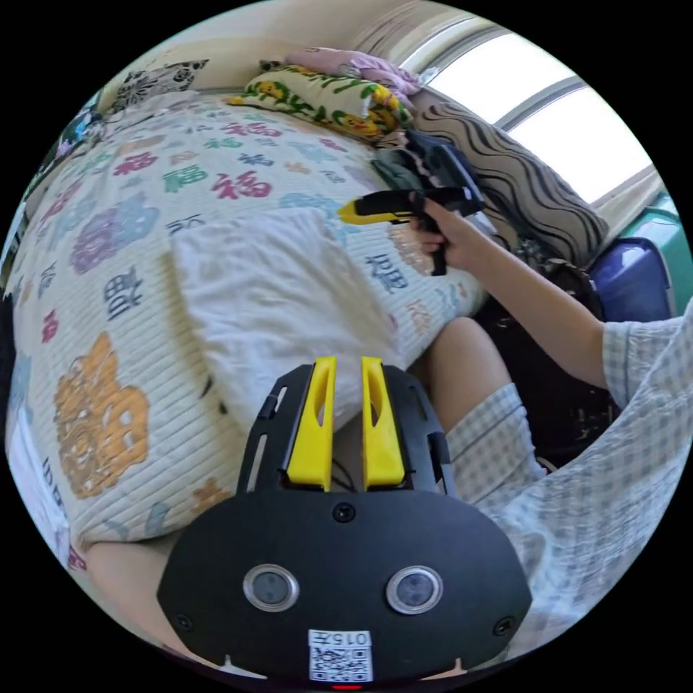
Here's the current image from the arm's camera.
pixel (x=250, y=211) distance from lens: 293 millimetres
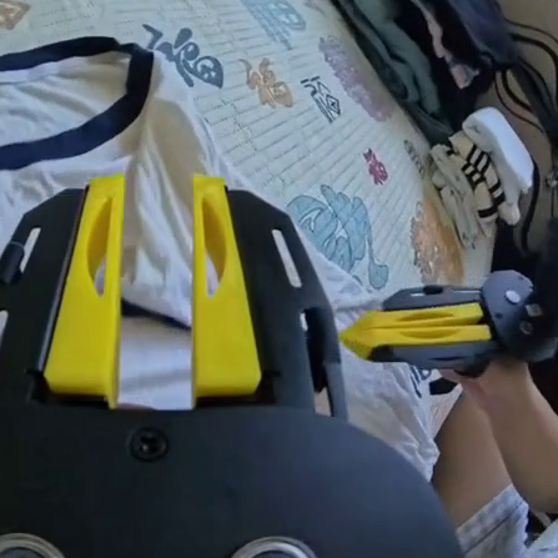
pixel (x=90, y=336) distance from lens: 67 millimetres
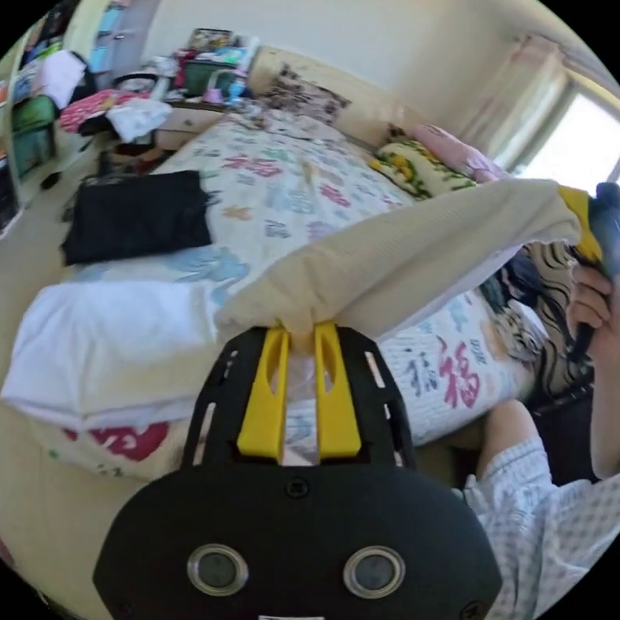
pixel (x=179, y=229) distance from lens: 352 millimetres
